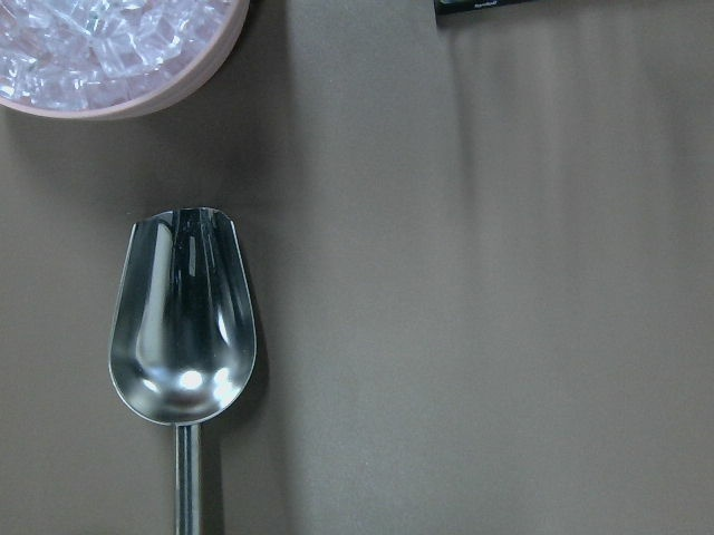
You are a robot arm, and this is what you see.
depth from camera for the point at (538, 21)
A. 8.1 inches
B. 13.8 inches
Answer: B. 13.8 inches
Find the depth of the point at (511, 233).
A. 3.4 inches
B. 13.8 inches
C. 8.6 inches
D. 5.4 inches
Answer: B. 13.8 inches
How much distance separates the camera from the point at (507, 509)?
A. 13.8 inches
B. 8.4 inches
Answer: A. 13.8 inches
